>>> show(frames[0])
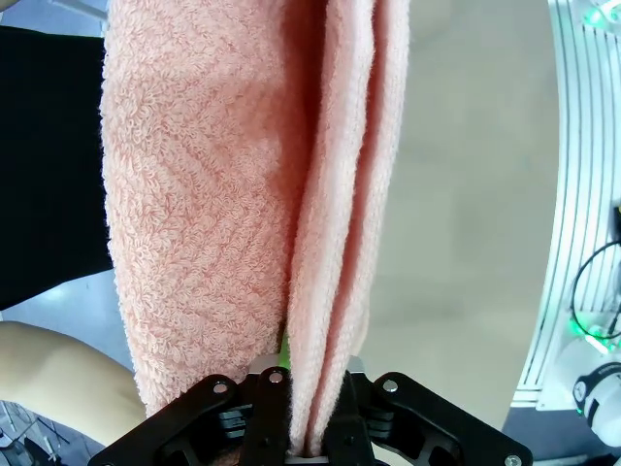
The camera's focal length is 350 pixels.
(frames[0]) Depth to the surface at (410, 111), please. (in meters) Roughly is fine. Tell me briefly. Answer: That's 0.46m.
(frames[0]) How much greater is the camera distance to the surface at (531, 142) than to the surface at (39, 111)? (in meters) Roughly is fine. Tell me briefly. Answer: Approximately 0.13m.
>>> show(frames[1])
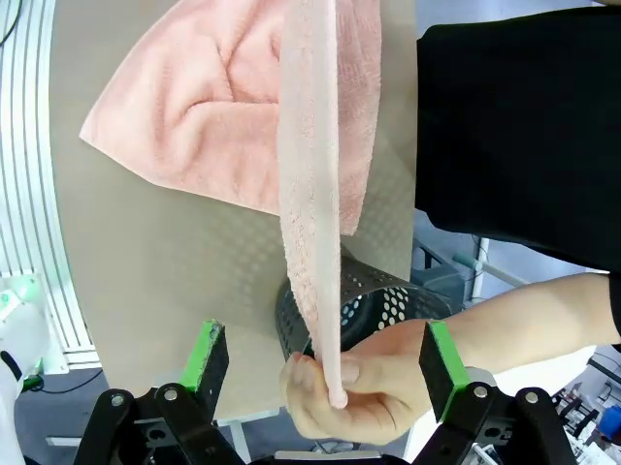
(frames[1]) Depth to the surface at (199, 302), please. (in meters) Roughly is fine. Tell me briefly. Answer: Approximately 0.54m.
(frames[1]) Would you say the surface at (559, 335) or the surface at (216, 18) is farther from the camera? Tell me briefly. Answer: the surface at (216, 18)
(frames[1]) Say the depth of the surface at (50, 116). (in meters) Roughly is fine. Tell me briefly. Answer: The camera is 0.38m from the surface at (50, 116).
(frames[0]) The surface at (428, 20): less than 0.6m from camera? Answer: yes
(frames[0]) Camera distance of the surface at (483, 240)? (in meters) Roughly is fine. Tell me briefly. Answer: It's about 0.46m away.
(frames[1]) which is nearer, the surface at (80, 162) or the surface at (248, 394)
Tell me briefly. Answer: the surface at (80, 162)
